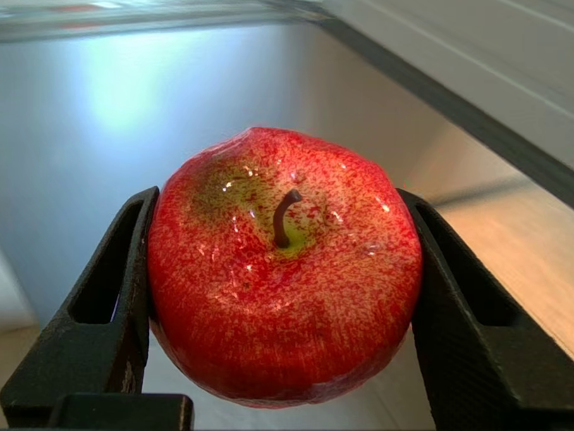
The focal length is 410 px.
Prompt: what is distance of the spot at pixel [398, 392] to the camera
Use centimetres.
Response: The spot at pixel [398, 392] sits about 106.6 centimetres away.

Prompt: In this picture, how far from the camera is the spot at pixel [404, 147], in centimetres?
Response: It's about 122.2 centimetres away.

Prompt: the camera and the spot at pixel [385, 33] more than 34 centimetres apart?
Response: yes

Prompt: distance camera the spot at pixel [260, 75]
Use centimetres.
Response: Somewhere near 74.5 centimetres.

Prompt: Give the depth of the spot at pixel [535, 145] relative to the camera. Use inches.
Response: It's 15.8 inches away.

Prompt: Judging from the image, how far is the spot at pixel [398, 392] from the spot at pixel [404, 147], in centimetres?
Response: The distance is about 65.8 centimetres.

